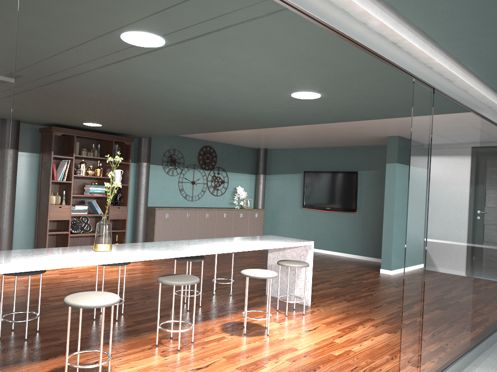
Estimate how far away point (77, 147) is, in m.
6.608
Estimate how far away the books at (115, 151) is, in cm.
713.0
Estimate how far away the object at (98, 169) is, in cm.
687.6
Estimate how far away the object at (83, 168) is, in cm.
674.1
